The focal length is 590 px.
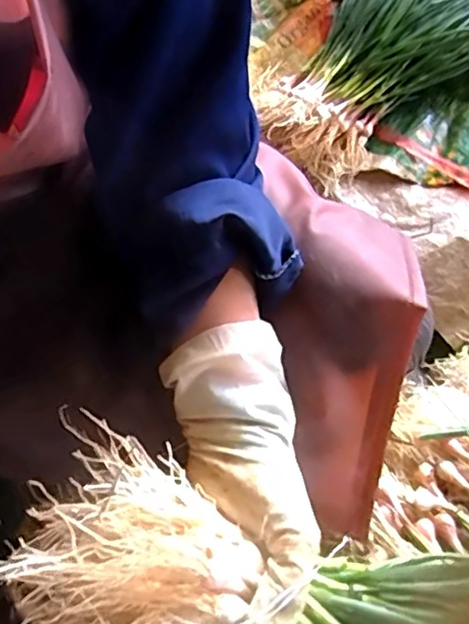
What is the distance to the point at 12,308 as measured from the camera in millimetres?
397

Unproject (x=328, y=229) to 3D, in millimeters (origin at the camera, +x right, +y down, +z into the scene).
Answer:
(60, -52, 373)

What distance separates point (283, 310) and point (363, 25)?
2.141ft

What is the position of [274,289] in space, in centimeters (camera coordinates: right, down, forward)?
(2.5, -1.4, 36.0)

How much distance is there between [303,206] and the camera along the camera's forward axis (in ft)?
1.26

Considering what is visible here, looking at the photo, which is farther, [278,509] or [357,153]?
[357,153]

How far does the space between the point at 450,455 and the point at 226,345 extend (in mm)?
290

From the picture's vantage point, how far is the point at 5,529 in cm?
73.3

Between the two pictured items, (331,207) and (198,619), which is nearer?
(198,619)

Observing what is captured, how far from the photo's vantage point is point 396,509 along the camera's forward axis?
0.48 meters

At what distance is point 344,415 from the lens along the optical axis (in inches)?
14.54

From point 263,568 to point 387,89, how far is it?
28.54 inches

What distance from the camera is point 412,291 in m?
0.35

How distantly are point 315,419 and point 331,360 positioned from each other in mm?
38

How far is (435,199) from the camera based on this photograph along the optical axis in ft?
2.65

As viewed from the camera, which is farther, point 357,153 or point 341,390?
point 357,153

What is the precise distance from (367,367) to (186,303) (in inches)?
4.54

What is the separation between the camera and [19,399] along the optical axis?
0.41m

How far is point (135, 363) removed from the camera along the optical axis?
38.5cm

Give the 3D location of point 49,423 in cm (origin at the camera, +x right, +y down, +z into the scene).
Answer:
(-12.2, 7.3, 41.0)

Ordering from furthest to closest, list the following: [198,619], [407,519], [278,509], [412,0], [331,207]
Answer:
[412,0] → [407,519] → [331,207] → [278,509] → [198,619]

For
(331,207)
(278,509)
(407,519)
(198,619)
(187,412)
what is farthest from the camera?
(407,519)

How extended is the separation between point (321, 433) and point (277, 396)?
0.04 metres
